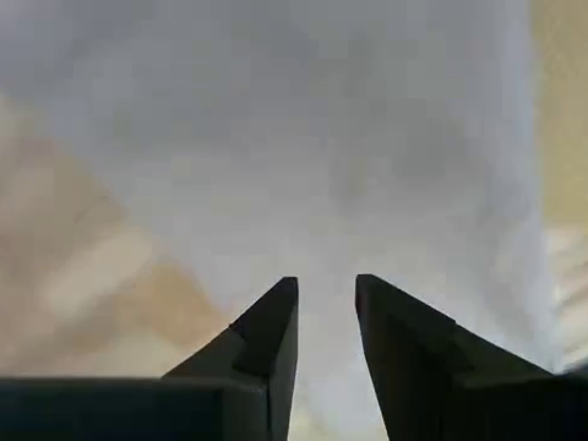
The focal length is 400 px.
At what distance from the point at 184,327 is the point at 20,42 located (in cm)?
11.9

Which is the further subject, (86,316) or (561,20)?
(86,316)

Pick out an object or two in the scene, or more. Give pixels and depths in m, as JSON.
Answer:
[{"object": "napkin", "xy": [301, 146], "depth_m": 0.136}]

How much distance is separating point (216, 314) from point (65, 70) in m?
0.107

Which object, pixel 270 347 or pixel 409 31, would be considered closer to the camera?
pixel 270 347

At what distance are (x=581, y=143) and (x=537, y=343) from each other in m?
0.116

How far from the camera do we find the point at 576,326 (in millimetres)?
207

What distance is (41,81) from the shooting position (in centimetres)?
11.8

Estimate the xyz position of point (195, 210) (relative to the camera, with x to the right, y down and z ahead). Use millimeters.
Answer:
(-36, -4, 144)

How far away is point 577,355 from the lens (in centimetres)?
21.7

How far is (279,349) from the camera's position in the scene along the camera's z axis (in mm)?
65

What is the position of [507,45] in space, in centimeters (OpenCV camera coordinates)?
(6.9, -5.6, 12.7)

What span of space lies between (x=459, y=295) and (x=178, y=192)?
132 millimetres

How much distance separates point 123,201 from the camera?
0.458ft

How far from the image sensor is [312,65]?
0.124 meters

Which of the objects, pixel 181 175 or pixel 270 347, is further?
pixel 181 175

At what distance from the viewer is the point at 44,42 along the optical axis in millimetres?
113

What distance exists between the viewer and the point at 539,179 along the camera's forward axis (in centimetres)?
15.5
